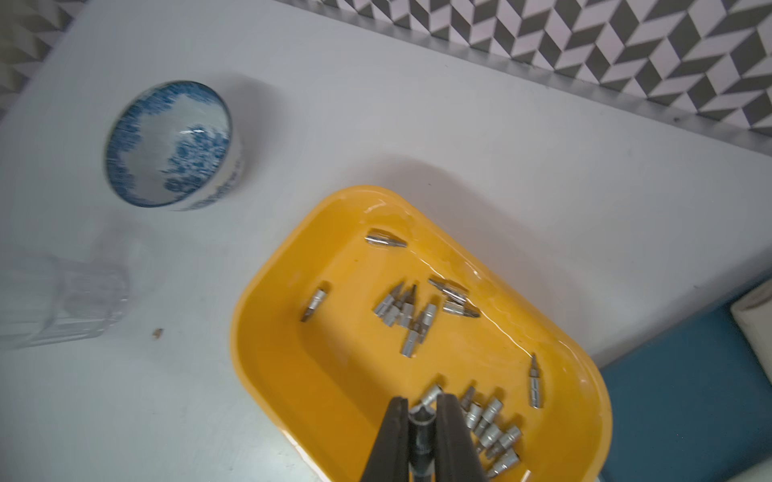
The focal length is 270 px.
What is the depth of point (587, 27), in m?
0.250
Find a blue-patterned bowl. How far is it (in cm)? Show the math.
Position in the image: (173, 151)
Opposite edges: (150, 89), (189, 209)
Span in the image = √((189 - 150)² + (209 - 89)²) = 126 px
Actual span ≈ 11.8 cm
Distance = focal length × actual span / span in the image = 270 × 11.8 / 126 = 25.3 cm
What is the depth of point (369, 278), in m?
0.254
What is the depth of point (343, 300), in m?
0.252
